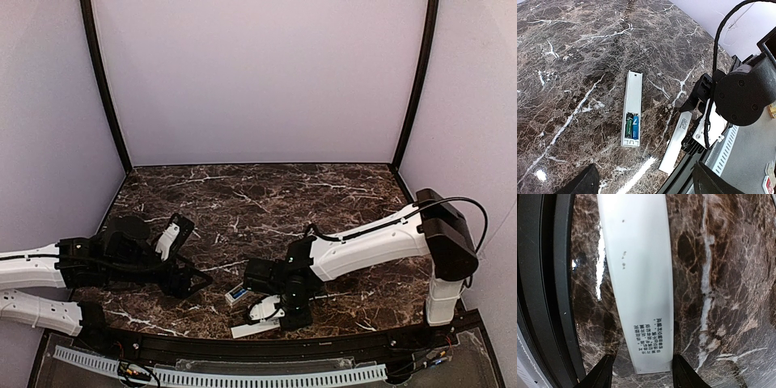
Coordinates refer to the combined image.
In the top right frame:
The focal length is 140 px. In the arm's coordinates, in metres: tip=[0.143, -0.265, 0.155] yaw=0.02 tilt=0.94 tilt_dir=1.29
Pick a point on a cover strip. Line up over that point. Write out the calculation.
Cover strip: pixel (675, 147)
Going straight down, the gripper lands at: (613, 165)
Gap right in the picture ≈ 0.127 m
Gap up in the picture ≈ 0.035 m
Picture right, in the arm's axes = (cos(yaw), sin(yaw)) = (cos(0.02), sin(0.02)) = (1.000, 0.020)
Picture up, in the arm's axes = (-sin(yaw), cos(yaw)) = (-0.020, 1.000)
Move = gap right · picture right + gap up · picture up = 0.127 · (1.000, 0.020) + 0.035 · (-0.020, 1.000) = (0.126, 0.038) m
New position = tip + move = (0.143, -0.265) + (0.126, 0.038) = (0.269, -0.227) m
Length of the move = √(0.126² + 0.038²) = 0.132 m
Already lined up (within 0.02 m)? 0.132 ≥ 0.02, so no
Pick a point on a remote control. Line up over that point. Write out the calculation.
Remote control: pixel (632, 106)
Going straight down, the gripper lands at: (613, 165)
Gap right in the picture ≈ 0.026 m
Gap up in the picture ≈ 0.106 m
Picture right, in the arm's axes = (cos(yaw), sin(yaw)) = (cos(0.02), sin(0.02)) = (1.000, 0.020)
Picture up, in the arm's axes = (-sin(yaw), cos(yaw)) = (-0.020, 1.000)
Move = gap right · picture right + gap up · picture up = 0.026 · (1.000, 0.020) + 0.106 · (-0.020, 1.000) = (0.024, 0.107) m
New position = tip + move = (0.143, -0.265) + (0.024, 0.107) = (0.167, -0.158) m
Length of the move = √(0.024² + 0.107²) = 0.110 m
Already lined up (within 0.02 m)? 0.110 ≥ 0.02, so no
